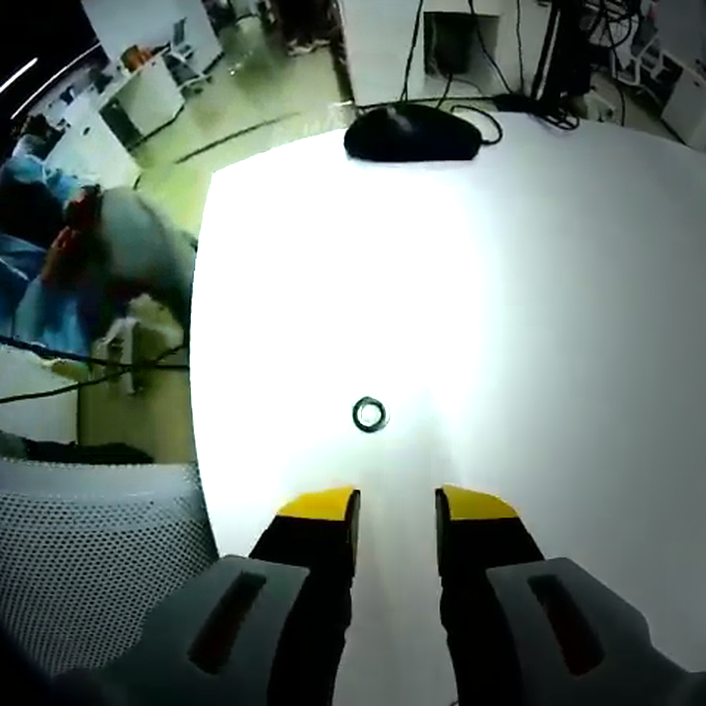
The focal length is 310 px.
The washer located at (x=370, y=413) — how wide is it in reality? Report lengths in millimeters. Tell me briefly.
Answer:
roughly 20mm
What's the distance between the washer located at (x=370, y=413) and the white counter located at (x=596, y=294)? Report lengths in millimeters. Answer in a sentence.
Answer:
I get 170mm.
